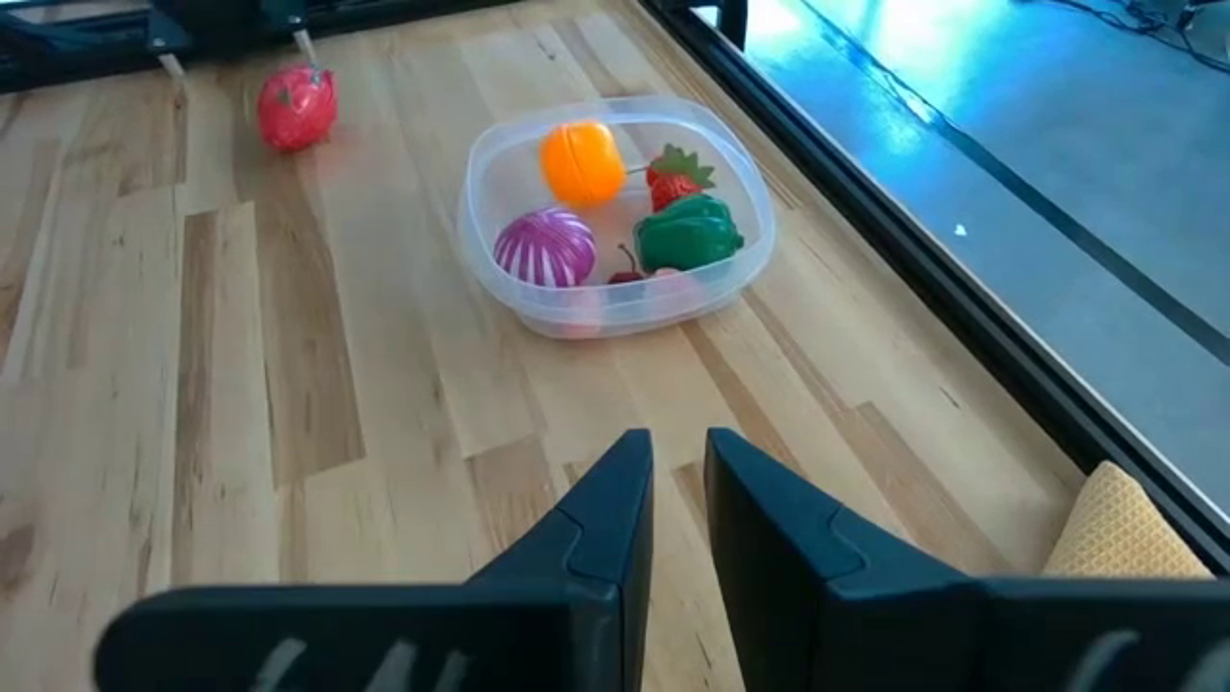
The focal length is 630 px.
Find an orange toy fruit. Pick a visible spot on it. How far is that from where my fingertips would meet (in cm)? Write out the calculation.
Where the fingertips would meet: pixel (691, 458), depth: about 10.9 cm
Orange toy fruit: pixel (579, 154), depth: about 37.2 cm
Ahead = object depth - fingertip depth = 37.2 - 10.9 = 26.3 cm
Right of the fingertips: about -4.1 cm
Down from the fingertips: about -13.6 cm
Total distance = sqrt(ahead^2 + right^2 + down^2) = sqrt(26.3^2 + (-4.1)^2 + (-13.6)^2) = 29.9 cm
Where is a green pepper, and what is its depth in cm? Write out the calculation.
Pixel: (688, 239)
Edge pixels: (636, 251), (731, 219)
Apparent span = sqrt((731 - 636)^2 + (251 - 219)^2) = 100 px
True span: about 5.6 cm
Depth = focal length * true span / apparent span = 630 * 5.6 / 100 = 35.3 cm
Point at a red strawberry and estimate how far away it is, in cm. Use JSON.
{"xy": [677, 185], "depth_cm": 37.5}
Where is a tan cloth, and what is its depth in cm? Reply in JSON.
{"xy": [1121, 541], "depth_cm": 25.3}
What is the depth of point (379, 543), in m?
0.280
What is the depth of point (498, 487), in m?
0.297
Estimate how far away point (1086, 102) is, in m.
2.135
